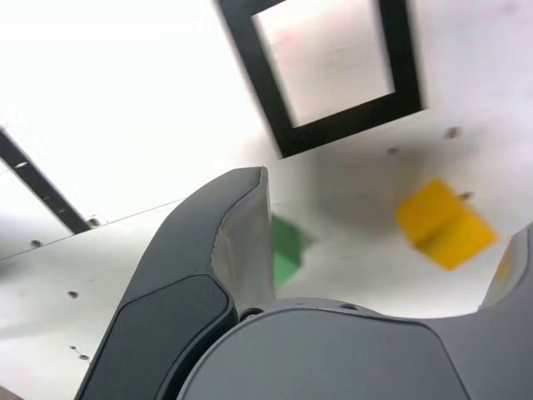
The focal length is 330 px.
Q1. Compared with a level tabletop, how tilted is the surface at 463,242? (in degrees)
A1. 24

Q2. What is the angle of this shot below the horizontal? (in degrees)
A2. 56

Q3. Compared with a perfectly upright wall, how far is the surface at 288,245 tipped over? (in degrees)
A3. 2

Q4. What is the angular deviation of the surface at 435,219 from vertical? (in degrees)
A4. 6

